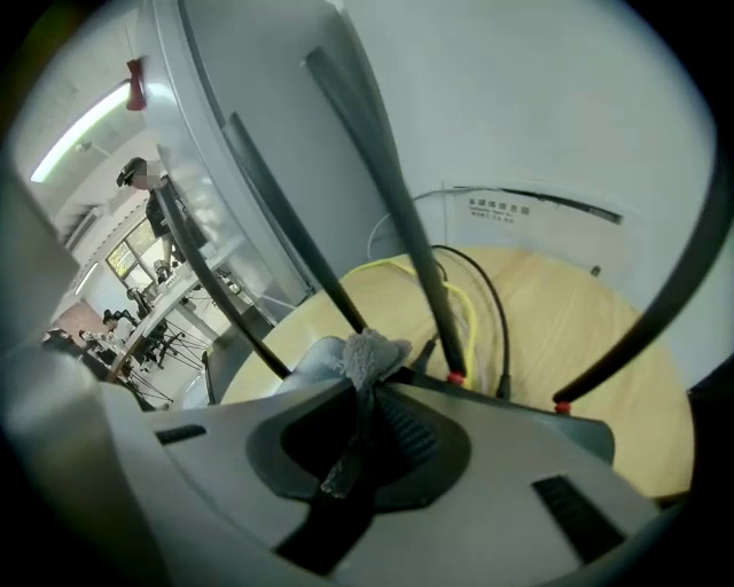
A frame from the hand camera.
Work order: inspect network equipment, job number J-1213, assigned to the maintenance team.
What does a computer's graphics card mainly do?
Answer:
It processes and produces the images shown on the screen.
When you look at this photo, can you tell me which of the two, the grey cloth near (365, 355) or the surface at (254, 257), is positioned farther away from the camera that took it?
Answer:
the surface at (254, 257)
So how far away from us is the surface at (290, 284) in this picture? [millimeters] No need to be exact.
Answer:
330 mm
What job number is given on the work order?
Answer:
The job number is J-1213.
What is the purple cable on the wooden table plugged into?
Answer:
There is no purple cable to be seen there; the brightly coloured cable on the table is yellow.
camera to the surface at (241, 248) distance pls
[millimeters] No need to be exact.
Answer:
317 mm
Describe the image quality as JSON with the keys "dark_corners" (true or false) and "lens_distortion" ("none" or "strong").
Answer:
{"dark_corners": true, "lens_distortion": "strong"}
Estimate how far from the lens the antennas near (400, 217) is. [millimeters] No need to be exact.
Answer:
64 mm
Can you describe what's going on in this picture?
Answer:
A wide-angle view looks down on a networking device with several upright antennas, sitting on a round wooden surface next to a pale wall. Cables run behind it, and a piece of grey fabric is held near its front. On the left, the view opens into a bright room with people, desks and a ceiling light.
